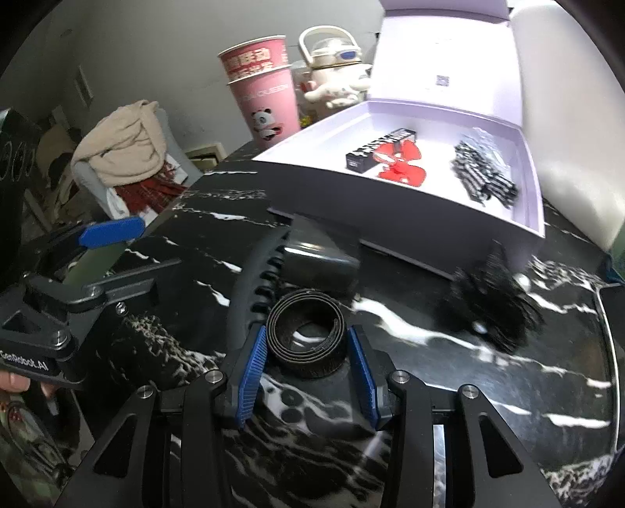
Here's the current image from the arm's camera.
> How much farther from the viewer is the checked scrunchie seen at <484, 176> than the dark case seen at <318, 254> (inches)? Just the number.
1.4
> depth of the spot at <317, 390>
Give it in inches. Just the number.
4.6
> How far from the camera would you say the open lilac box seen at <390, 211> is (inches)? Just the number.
5.5
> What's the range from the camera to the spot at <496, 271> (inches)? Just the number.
3.6
